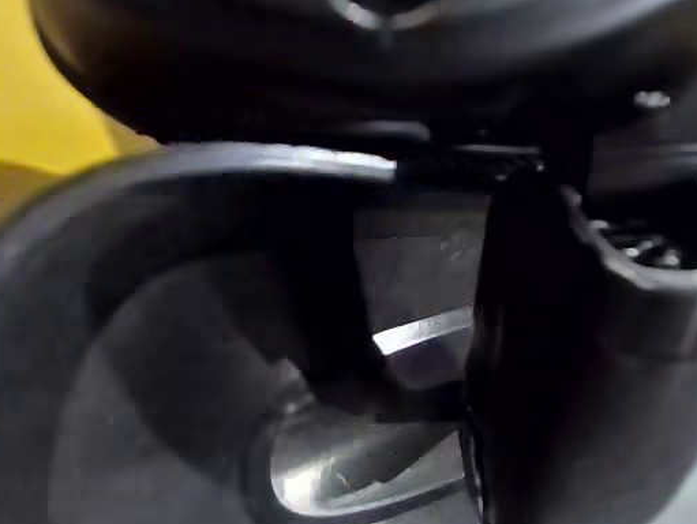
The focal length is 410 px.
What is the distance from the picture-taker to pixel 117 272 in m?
0.067

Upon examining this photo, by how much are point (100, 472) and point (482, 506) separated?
69 mm

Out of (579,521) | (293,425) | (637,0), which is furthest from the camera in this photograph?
(293,425)

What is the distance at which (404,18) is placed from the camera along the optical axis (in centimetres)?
4.3

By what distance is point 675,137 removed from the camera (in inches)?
1.85

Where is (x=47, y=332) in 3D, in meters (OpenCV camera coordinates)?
(-0.044, 0.010, 0.062)

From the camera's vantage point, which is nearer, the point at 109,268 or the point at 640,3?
the point at 640,3

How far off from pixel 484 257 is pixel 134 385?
6.6 centimetres

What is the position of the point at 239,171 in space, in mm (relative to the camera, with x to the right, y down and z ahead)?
(-16, -13, 62)

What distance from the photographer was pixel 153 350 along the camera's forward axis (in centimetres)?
7.7

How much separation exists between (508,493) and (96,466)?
71 mm

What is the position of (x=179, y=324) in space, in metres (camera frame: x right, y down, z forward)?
(-0.031, 0.012, 0.078)

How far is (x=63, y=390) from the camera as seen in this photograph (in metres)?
0.066

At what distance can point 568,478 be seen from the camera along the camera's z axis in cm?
5.8

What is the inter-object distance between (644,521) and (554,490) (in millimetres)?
20

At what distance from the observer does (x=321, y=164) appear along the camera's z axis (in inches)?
2.50

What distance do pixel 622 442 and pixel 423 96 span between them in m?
0.051

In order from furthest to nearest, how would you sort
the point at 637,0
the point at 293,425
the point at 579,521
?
the point at 293,425 → the point at 579,521 → the point at 637,0

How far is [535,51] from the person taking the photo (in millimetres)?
43

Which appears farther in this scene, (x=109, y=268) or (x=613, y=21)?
(x=109, y=268)

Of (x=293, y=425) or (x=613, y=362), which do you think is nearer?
(x=613, y=362)

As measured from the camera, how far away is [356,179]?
0.216 ft

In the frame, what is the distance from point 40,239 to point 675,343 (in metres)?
0.077
